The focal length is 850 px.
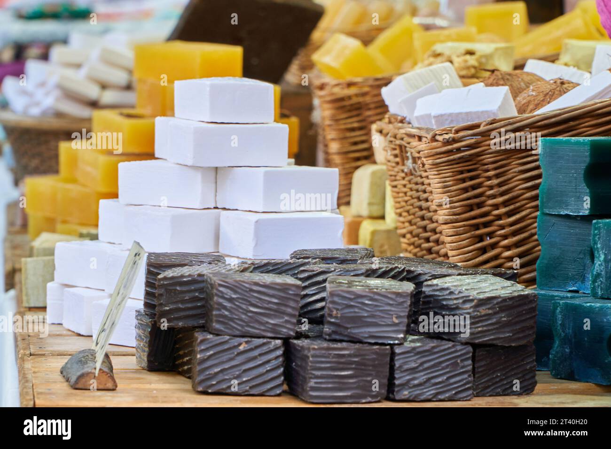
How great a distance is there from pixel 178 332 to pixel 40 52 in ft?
15.4

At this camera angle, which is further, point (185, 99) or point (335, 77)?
point (335, 77)

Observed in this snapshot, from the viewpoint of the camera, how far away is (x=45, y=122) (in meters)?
4.14

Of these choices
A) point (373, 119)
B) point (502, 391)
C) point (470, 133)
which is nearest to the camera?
point (502, 391)

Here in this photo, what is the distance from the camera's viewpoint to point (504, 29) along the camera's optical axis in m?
3.95

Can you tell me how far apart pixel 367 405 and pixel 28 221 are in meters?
2.72

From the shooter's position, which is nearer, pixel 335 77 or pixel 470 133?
pixel 470 133

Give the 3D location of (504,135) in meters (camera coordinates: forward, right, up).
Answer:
(2.17, 0.51, 0.23)

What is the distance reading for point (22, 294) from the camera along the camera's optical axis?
9.11 feet

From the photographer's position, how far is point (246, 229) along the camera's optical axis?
2.18 meters

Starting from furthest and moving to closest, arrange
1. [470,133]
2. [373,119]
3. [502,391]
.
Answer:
1. [373,119]
2. [470,133]
3. [502,391]

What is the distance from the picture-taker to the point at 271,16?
3.90 meters

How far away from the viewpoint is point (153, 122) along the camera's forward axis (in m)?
2.88

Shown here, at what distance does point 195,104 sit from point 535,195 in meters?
0.96

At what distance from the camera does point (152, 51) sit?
3.11 meters

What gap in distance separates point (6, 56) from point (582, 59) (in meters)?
4.64

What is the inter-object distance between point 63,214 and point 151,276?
148 cm

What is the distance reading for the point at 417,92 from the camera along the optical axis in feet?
8.47

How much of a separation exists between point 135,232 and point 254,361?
72 cm

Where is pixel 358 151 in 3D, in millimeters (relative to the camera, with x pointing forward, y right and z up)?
(3377, 210, 289)

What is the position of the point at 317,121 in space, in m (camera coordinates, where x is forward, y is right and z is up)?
(3.94, 0.05, 0.48)

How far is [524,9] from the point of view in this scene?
397cm
